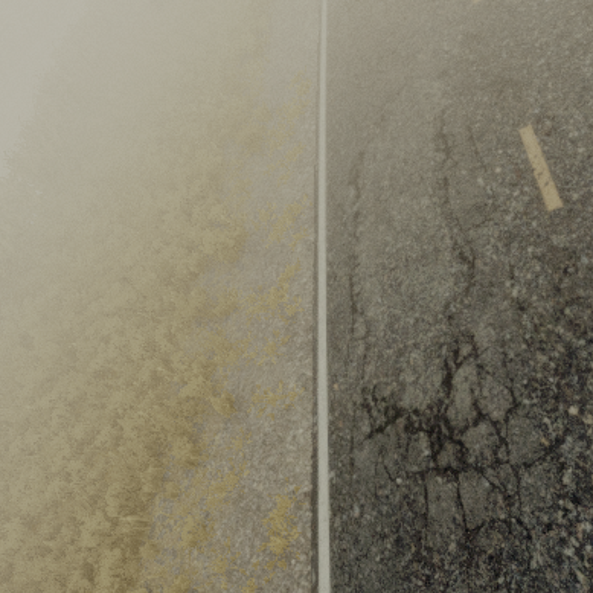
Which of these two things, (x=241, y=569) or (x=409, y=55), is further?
(x=409, y=55)

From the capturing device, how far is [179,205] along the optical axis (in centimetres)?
1325

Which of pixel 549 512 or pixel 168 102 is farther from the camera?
pixel 168 102

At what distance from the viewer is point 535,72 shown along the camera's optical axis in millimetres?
7916

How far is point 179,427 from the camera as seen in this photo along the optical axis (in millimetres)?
8238

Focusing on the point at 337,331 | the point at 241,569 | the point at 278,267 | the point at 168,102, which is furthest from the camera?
the point at 168,102

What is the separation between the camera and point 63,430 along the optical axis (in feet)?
34.7

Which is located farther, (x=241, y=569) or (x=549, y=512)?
(x=241, y=569)

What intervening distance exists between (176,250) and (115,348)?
277cm

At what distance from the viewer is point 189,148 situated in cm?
1469

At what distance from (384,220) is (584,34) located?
4.04 meters

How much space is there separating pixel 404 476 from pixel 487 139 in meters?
5.32

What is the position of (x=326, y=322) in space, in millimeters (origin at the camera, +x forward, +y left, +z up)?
(7738, -506, -450)

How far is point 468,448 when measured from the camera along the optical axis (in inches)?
202

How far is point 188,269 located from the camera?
37.3 feet

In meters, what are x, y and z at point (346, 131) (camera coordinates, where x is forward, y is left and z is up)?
(10.45, -1.07, 3.26)

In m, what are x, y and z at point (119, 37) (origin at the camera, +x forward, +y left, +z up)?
(28.09, 8.94, 13.03)

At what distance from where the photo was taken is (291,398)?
7.35 metres

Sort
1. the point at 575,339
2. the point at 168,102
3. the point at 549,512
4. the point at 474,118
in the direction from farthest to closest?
the point at 168,102 → the point at 474,118 → the point at 575,339 → the point at 549,512

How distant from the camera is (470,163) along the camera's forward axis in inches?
301

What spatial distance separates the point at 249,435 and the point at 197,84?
46.1 feet

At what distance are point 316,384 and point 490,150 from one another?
4408 millimetres
